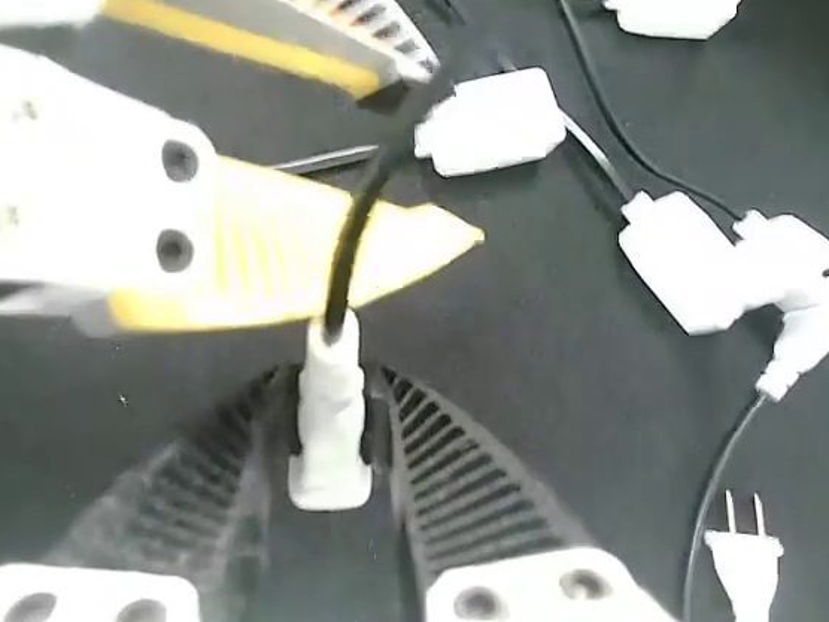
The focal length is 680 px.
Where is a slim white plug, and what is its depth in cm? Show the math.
Location: (328, 451)
Edges: (297, 411), (364, 411)
Apparent span = 364 - 297 = 67 px
True span ≈ 1.2 cm
Distance from the camera = focal length * true span / apparent span = 680 * 1.2 / 67 = 12.2 cm
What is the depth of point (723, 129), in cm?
28.7
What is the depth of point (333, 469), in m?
0.124
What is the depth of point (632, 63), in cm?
28.2
